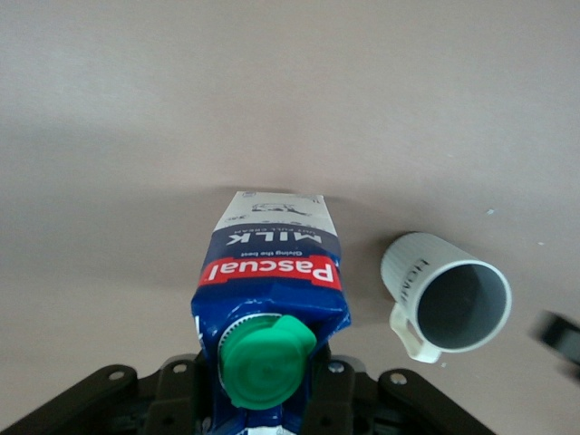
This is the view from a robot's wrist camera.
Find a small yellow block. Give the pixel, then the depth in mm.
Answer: I don't see a small yellow block.
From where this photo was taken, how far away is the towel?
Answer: I'd need a view that shows the towel, and this one doesn't.
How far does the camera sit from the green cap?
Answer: approx. 117 millimetres
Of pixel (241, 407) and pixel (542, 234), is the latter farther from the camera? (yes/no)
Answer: yes
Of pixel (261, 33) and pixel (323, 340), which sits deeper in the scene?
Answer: pixel (261, 33)
